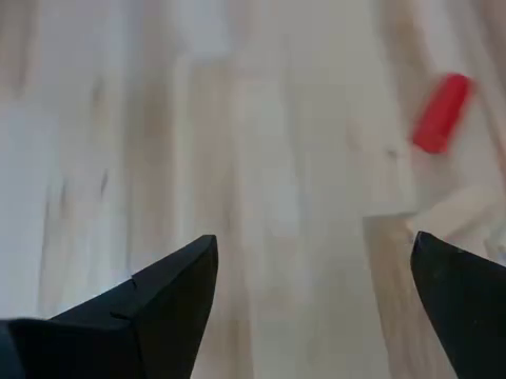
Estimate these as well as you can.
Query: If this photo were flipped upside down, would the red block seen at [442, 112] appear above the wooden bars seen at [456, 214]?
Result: no
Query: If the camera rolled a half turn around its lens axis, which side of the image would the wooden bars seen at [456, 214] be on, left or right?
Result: left
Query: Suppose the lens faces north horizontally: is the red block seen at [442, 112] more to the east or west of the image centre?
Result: east
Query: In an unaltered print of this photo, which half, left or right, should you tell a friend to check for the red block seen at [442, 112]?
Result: right
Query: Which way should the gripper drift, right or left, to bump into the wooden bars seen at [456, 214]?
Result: right
